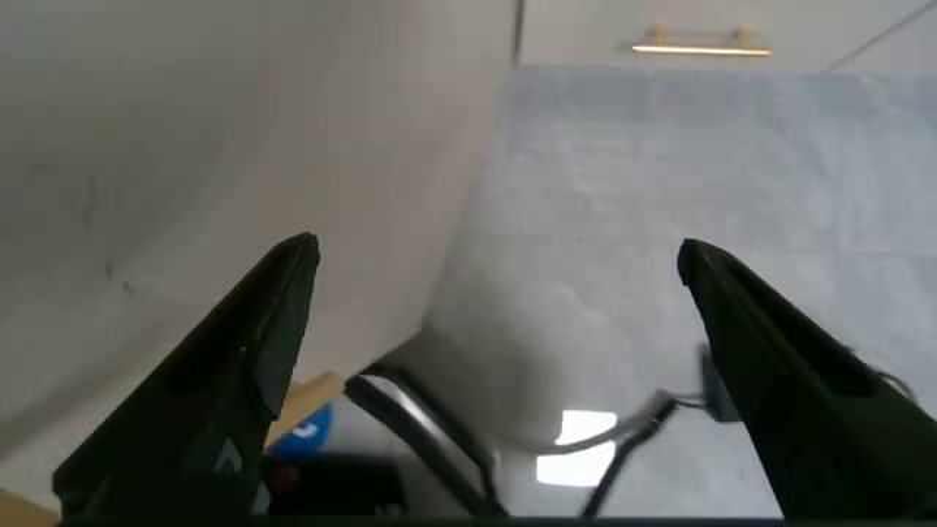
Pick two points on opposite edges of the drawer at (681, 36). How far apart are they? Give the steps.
True size ~ 36.1 cm
Edge pixels: (521, 36), (874, 36)
Size in pixels = 874 - 521 = 353 px
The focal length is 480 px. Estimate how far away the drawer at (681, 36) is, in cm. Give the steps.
Depth = focal length * true size / size in pixels = 480 * 36.1 / 353 = 49.1 cm
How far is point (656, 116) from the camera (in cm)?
75.9
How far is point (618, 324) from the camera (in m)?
0.751
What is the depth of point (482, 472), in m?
0.540
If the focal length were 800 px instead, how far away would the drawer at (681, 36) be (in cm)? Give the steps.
Depth = focal length * true size / size in pixels = 800 * 36.1 / 353 = 81.8 cm
